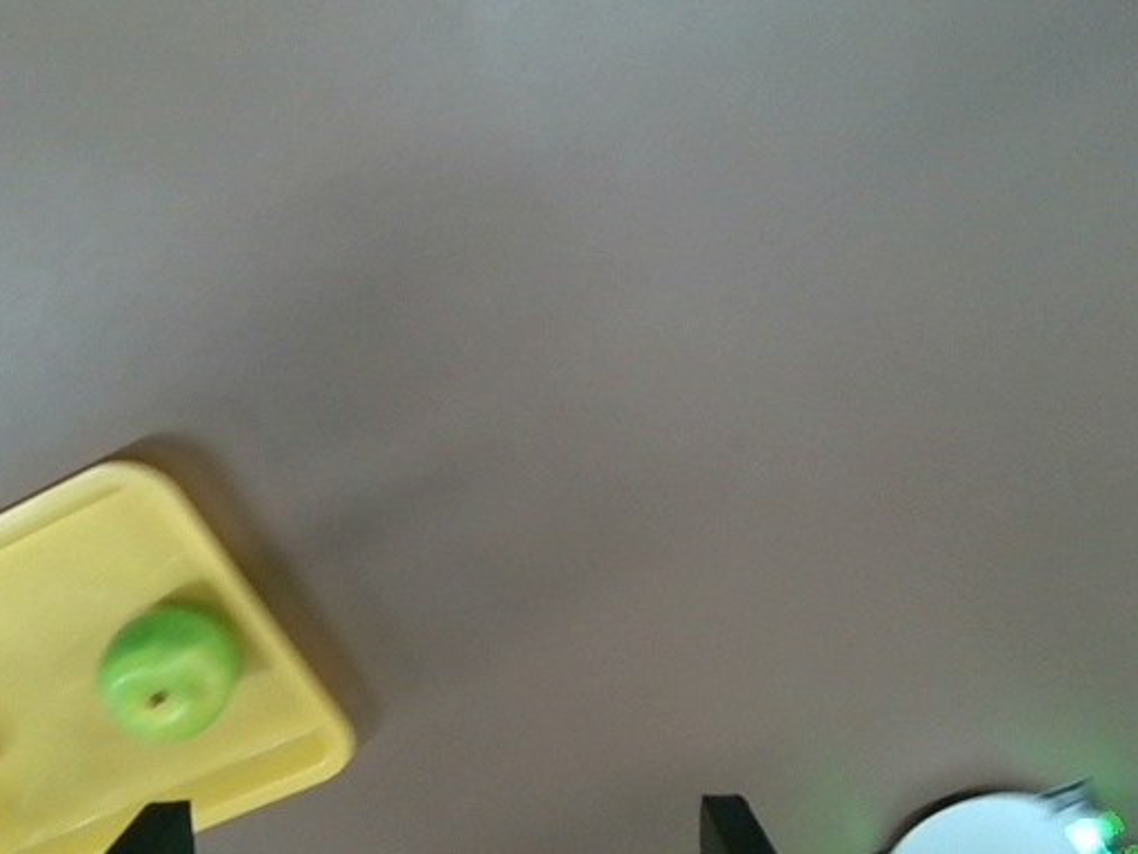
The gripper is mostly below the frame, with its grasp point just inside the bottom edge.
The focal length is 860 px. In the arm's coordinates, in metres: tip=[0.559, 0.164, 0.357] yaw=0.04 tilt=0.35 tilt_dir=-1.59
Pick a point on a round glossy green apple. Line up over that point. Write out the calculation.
Round glossy green apple: at (172, 666)
Spot straight below the gripper: (491, 322)
Gap right in the picture ≈ -0.189 m
Gap up in the picture ≈ -0.185 m
Picture right, in the arm's axes = (cos(yaw), sin(yaw)) = (cos(0.04), sin(0.04)) = (0.999, 0.040)
Picture up, in the arm's axes = (-sin(yaw), cos(yaw)) = (-0.040, 0.999)
Move = gap right * picture right + gap up * picture up = -0.189 * (0.999, 0.040) + (-0.185) * (-0.040, 0.999) = (-0.181, -0.192) m
Target = tip + move = (0.559, 0.164) + (-0.181, -0.192) = (0.378, -0.028) m
Length of the move = sqrt((-0.181)^2 + (-0.192)^2) = 0.264 m
Lined up before the move (within 0.02 m)? 0.264 >= 0.02, so no
